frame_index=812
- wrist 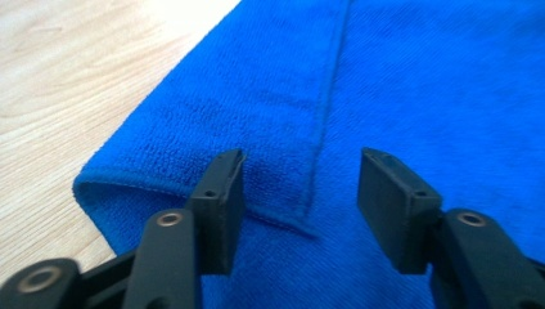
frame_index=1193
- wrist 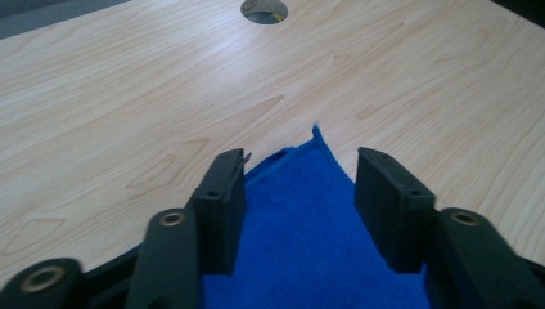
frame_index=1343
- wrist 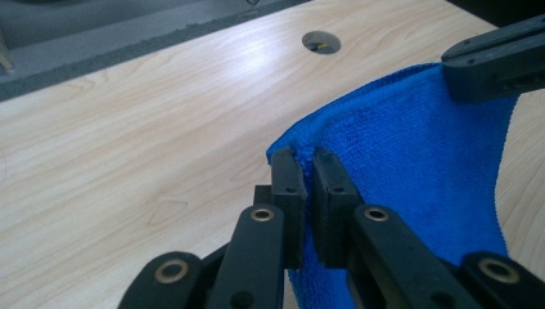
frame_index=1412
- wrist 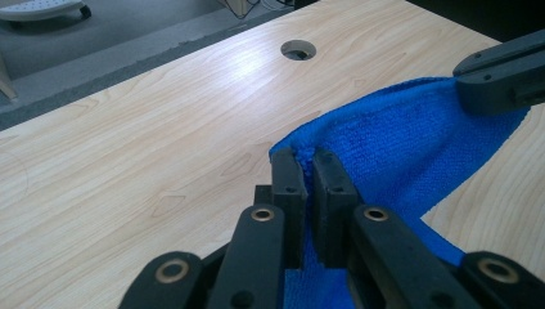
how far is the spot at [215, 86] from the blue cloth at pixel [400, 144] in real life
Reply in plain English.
distance from the blue cloth at pixel [400, 144] to the spot at [215, 86] is roughly 27 cm
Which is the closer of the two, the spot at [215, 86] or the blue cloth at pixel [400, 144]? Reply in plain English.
Out of the spot at [215, 86] and the blue cloth at pixel [400, 144], closest to the camera is the blue cloth at pixel [400, 144].
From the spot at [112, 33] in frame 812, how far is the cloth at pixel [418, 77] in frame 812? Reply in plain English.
The spot at [112, 33] in frame 812 and the cloth at pixel [418, 77] in frame 812 are 20 cm apart.
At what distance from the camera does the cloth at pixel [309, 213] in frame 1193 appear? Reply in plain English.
Along the camera's viewing axis, the cloth at pixel [309, 213] in frame 1193 is 18 cm out.
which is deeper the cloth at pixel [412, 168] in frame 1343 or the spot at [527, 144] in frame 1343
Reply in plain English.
Comparing how far the cloth at pixel [412, 168] in frame 1343 and the spot at [527, 144] in frame 1343 are from the camera, the farther is the spot at [527, 144] in frame 1343.
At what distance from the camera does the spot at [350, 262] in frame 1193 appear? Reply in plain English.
From the lens, the spot at [350, 262] in frame 1193 is about 16 cm away.
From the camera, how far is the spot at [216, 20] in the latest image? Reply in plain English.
The range from the camera to the spot at [216, 20] in the latest image is 151 cm.
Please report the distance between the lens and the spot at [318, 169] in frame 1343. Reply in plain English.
The spot at [318, 169] in frame 1343 sits 9 cm from the camera.
